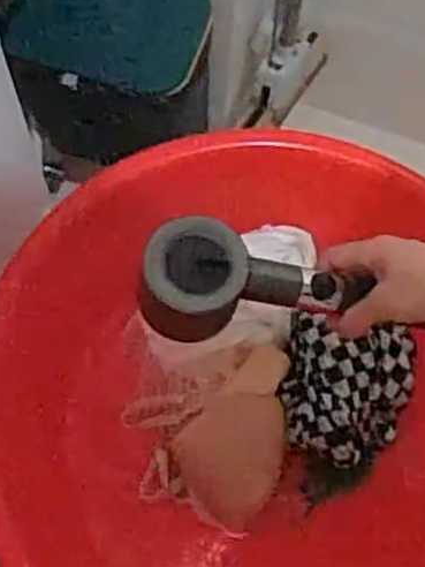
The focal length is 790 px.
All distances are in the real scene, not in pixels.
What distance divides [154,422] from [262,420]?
0.108 metres

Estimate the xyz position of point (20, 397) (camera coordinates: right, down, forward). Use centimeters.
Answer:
(-19.0, 11.2, 77.3)

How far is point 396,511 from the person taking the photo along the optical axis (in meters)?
0.792

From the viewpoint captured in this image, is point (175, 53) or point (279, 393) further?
point (175, 53)

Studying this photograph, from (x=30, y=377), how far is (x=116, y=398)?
8.9 cm

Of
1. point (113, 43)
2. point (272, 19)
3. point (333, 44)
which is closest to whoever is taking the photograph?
point (113, 43)

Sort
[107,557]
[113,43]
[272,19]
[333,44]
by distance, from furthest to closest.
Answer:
1. [333,44]
2. [272,19]
3. [113,43]
4. [107,557]

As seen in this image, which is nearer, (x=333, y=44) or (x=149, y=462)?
(x=149, y=462)

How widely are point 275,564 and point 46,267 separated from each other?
1.209ft

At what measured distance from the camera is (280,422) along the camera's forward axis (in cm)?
80.2

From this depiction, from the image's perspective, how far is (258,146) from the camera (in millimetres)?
770

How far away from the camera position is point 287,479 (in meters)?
0.805

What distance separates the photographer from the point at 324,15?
1216 mm

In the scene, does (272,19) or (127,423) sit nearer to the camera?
(127,423)

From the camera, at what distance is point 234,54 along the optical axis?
1127 mm

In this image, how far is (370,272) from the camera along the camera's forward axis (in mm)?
550

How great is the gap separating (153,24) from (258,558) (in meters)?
0.610

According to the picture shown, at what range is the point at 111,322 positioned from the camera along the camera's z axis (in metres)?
0.801

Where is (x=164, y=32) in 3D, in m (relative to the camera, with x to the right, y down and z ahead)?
(-0.058, -0.302, 0.945)

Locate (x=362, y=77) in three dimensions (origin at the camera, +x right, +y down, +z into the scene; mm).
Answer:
(252, -347, 1333)

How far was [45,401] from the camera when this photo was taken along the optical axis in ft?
2.565

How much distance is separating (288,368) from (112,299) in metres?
0.193

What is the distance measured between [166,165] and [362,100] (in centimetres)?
71.6
